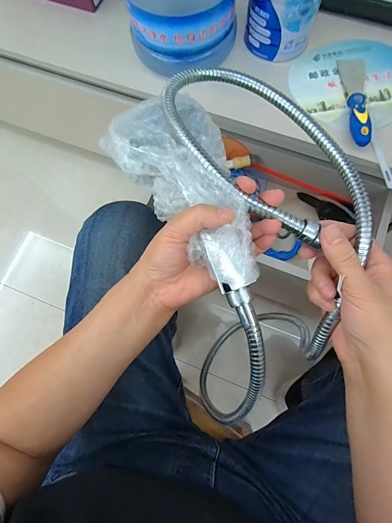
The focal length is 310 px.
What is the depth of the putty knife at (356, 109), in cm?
55.2
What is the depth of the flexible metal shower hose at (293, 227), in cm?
29.7
